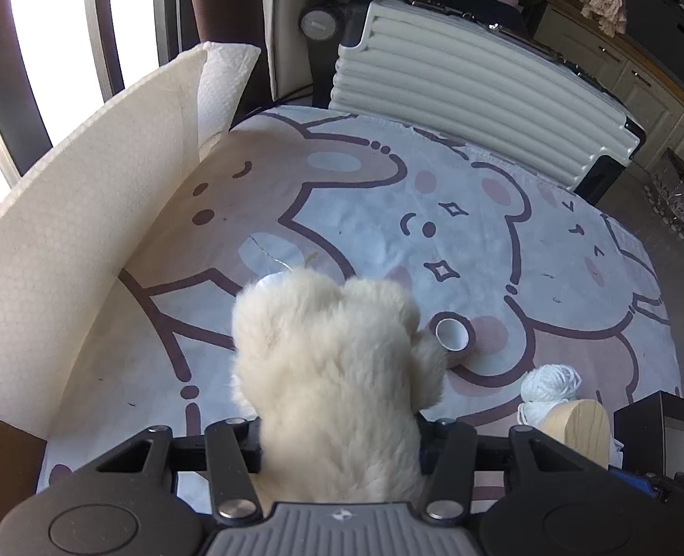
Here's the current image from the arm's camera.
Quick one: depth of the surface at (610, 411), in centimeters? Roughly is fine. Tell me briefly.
About 28 cm.
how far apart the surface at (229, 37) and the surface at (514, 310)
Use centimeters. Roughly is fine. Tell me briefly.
The distance is about 49 cm.
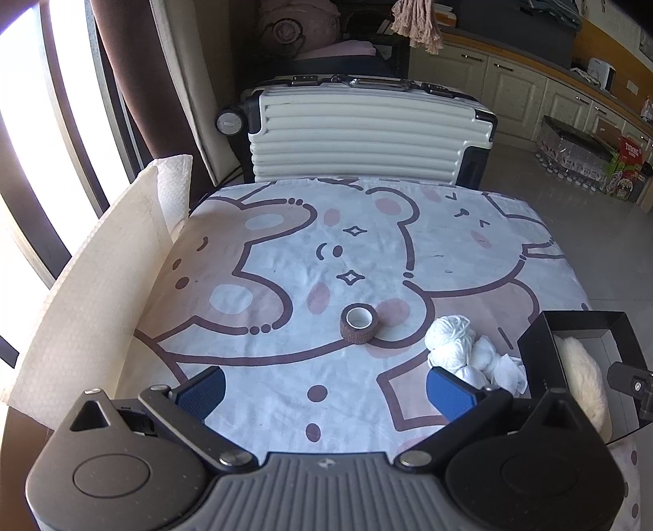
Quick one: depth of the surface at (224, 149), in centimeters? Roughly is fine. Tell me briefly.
About 54 cm.
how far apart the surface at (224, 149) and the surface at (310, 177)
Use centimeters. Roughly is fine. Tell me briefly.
The distance is about 19 cm.
